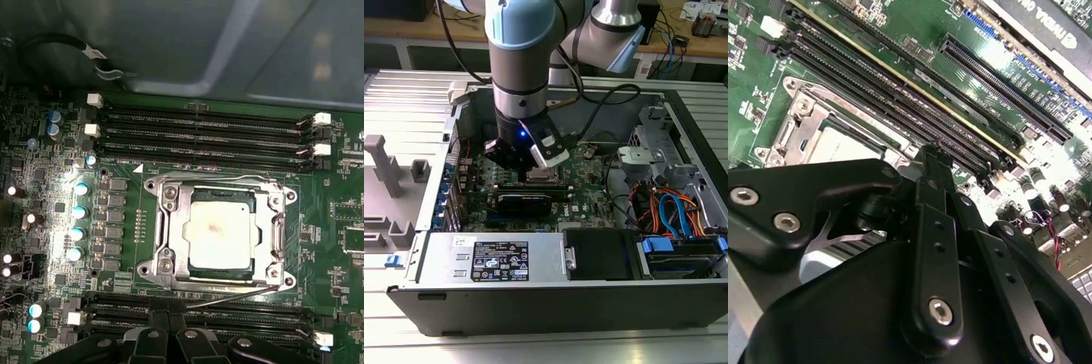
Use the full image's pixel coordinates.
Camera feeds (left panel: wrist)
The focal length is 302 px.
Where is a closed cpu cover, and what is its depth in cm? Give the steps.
Position in the image: (278, 228)
Edges: (155, 230), (285, 237)
Span in pixels = sqrt((285 - 155)^2 + (237 - 230)^2) = 130 px
Physical span: about 8.3 cm
Distance = focal length * physical span / span in pixels = 302 * 8.3 / 130 = 19.3 cm
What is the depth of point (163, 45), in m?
0.16
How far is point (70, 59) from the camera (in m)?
0.17
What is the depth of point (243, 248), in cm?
18.9
